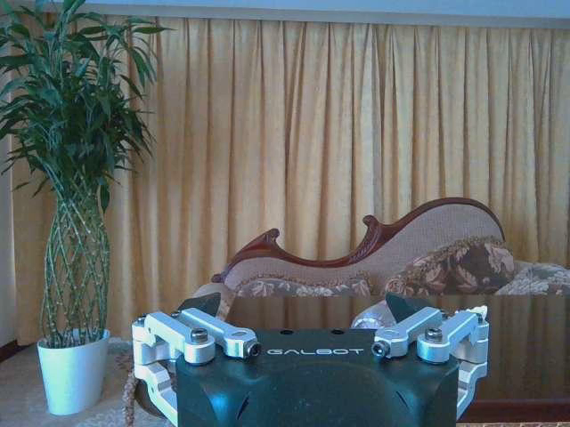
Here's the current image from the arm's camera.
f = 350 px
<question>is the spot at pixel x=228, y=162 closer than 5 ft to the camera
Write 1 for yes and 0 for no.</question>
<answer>0</answer>
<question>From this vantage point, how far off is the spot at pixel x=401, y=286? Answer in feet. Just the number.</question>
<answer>5.7</answer>
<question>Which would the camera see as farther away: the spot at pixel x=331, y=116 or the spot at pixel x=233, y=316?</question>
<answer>spot at pixel x=331, y=116</answer>
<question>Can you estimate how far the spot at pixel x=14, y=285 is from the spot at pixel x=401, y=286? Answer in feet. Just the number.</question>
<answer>8.4</answer>
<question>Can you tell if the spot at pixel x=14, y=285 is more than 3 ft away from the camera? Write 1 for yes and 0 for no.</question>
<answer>1</answer>
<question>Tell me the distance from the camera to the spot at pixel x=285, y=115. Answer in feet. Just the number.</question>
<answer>8.2</answer>
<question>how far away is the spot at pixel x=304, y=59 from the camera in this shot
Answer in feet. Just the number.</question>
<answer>8.3</answer>
